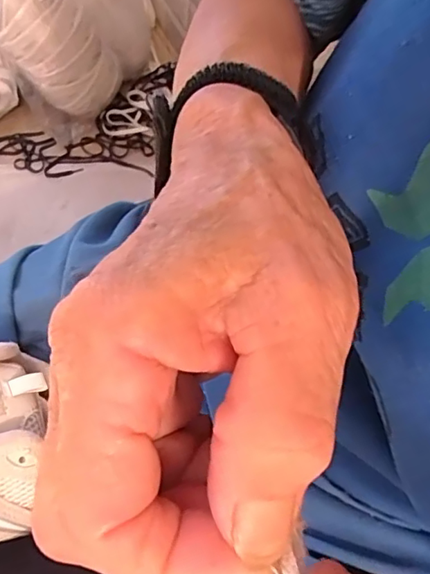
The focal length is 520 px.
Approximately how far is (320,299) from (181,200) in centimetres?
4.2

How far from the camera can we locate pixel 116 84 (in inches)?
41.70

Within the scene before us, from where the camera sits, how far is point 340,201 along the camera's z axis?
239 millimetres

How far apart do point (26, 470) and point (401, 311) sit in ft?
0.643

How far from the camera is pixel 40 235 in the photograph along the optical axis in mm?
883

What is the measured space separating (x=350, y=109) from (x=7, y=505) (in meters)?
0.253

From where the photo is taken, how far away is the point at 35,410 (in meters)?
0.281

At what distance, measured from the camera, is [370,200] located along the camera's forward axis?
0.763ft

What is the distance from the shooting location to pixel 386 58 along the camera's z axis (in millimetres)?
212

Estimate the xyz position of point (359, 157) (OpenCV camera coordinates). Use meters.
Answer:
(0.054, -0.050, 0.228)

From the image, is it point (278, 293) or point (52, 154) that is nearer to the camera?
point (278, 293)

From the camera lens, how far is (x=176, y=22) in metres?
1.230

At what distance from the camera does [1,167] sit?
0.973m

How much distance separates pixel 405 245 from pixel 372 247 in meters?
0.017

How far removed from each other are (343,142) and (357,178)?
0.016m

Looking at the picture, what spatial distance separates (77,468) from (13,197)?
915 millimetres

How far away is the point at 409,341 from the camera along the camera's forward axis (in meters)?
0.204

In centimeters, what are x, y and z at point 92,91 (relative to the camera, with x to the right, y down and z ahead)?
(-24.3, -37.0, 99.4)

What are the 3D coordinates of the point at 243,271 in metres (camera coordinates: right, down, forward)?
(0.005, -0.003, 0.115)
